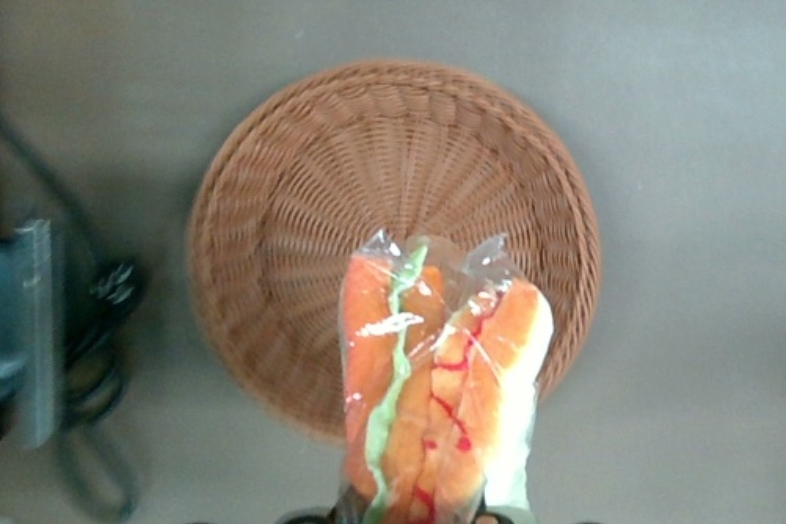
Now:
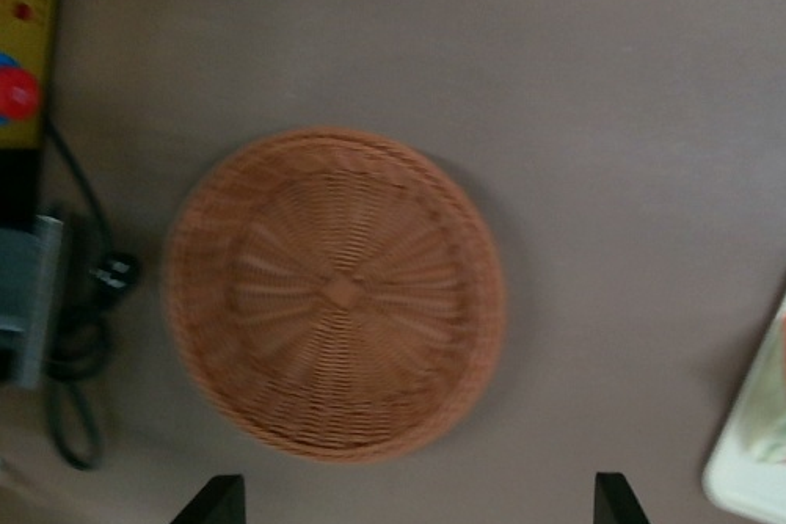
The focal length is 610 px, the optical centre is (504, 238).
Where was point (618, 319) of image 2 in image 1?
[708, 237]
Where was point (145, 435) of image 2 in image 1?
[188, 467]
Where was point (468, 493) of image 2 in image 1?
[570, 455]
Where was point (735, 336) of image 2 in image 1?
out of view
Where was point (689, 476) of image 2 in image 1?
out of view
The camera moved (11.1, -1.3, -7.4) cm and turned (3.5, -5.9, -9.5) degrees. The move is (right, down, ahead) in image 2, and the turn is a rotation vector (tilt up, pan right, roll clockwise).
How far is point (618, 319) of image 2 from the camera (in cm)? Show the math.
In image 1: (708, 237)
Lens distortion: small
Without the rotation = (708, 237) rotated by (-3.5, 5.9, 9.5) degrees = (775, 315)
Disparity in x = 775 - 618 = 157 px
Pixels from centre = 775 - 504 = 271 px
Depth = (focal length * move right - pixels from centre * move ahead) / disparity = (610 * 11.1 - 271 * (-7.4)) / 157 = (6771 - (-2005.4)) / 157 = 8776.4 / 157 = 55.9 cm
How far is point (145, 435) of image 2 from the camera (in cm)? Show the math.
In image 1: (188, 467)
Lens distortion: small
Without the rotation = (188, 467) rotated by (-3.5, 5.9, 9.5) degrees = (223, 449)
Disparity in x = 223 - 145 = 78 px
Pixels from centre = 223 - 504 = -281 px
Depth = (focal length * move right - pixels from centre * move ahead) / disparity = (610 * 11.1 - (-281) * (-7.4)) / 78 = (6771 - 2079.4) / 78 = 4691.6 / 78 = 60.1 cm
